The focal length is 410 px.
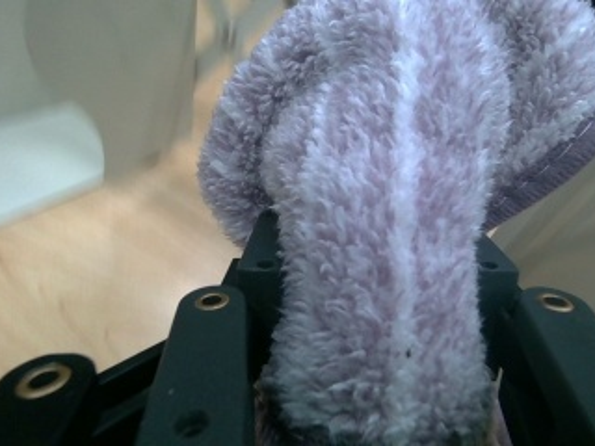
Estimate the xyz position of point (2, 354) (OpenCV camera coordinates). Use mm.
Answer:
(-131, 58, 189)

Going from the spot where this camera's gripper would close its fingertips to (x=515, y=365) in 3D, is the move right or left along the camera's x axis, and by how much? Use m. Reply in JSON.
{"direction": "right", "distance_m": 0.022}

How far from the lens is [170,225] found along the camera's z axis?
0.254 metres

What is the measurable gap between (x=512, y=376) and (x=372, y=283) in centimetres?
3.1

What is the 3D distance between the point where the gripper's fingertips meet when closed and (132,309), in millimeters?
148

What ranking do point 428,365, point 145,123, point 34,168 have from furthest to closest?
point 145,123, point 34,168, point 428,365

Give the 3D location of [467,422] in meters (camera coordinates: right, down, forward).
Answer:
(0.029, 0.034, 0.067)

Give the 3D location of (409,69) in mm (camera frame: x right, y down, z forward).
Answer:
(20, -28, 71)

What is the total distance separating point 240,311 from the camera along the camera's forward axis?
0.070 meters

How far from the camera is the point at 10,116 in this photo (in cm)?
29.3

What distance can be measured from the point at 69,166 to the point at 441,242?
269 millimetres

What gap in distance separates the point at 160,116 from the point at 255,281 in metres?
0.284

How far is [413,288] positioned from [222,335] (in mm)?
32

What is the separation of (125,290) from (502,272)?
7.73 inches

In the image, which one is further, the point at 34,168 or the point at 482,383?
the point at 34,168

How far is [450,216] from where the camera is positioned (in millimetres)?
70

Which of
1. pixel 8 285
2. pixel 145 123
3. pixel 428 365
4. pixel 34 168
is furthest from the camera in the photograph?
pixel 145 123

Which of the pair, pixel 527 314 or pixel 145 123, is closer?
pixel 527 314

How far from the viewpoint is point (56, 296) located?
0.692 feet

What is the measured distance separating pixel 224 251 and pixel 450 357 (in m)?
0.194

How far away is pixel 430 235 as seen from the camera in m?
0.069

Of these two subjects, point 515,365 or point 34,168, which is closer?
point 515,365

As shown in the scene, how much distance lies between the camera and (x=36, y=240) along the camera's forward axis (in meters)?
0.231

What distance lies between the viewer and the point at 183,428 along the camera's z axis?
0.050m

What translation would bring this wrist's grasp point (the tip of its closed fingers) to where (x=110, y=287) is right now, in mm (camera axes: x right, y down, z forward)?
(-115, 27, 108)

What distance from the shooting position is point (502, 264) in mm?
76

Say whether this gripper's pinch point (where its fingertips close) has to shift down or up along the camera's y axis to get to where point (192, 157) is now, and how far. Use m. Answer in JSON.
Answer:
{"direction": "up", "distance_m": 0.054}
